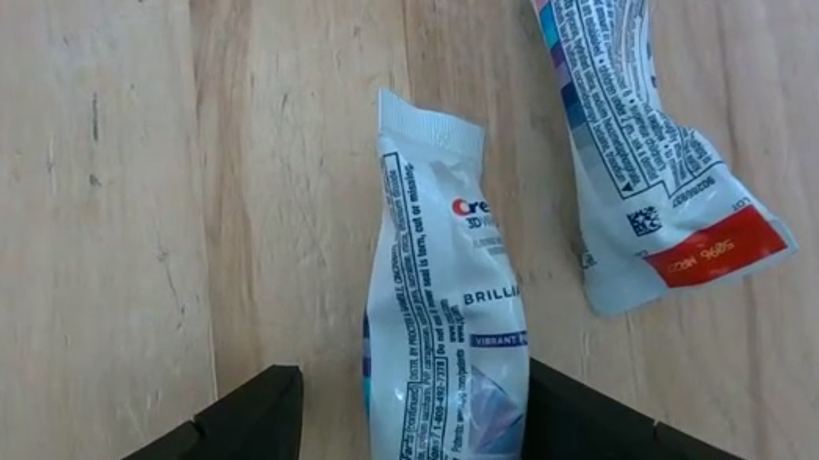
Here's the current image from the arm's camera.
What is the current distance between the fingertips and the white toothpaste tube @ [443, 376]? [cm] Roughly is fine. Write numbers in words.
Two centimetres.
